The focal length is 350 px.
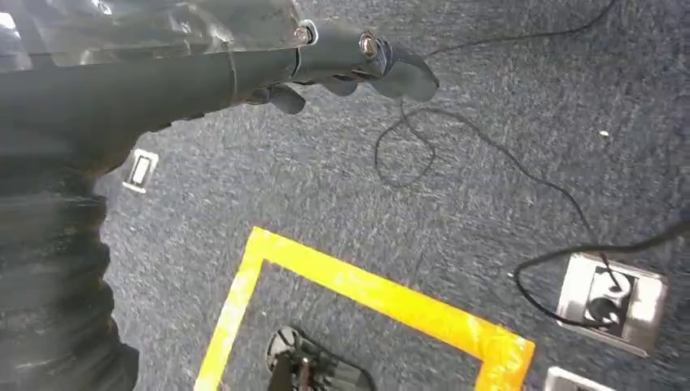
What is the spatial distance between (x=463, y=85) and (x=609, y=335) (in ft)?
1.457

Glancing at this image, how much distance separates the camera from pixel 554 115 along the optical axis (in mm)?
557

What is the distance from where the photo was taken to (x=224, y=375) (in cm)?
70.3

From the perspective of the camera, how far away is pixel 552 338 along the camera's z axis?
0.493 metres

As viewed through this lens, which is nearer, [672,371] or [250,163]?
[672,371]

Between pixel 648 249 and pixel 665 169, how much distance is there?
0.118m

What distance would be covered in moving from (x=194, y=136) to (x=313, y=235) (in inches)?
17.71

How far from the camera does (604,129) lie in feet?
1.725

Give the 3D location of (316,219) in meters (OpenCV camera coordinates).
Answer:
(-0.067, 0.044, 0.685)

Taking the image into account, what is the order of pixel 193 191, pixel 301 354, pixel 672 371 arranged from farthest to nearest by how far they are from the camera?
pixel 193 191
pixel 301 354
pixel 672 371

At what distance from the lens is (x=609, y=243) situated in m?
0.492

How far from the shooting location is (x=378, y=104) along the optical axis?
2.248 ft

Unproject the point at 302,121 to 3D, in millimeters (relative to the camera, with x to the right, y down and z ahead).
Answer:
(-105, -162, 751)

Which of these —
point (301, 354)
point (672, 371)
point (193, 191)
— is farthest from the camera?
point (193, 191)

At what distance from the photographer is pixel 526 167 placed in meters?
0.556

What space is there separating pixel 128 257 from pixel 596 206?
1.025 meters

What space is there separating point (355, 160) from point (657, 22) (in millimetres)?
525

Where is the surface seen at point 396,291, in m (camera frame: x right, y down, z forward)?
(0.077, 0.160, 0.594)

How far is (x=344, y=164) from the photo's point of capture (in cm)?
68.7

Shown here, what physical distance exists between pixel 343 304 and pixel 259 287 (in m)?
0.191

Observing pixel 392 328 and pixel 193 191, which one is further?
pixel 193 191

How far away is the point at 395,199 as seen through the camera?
24.78 inches
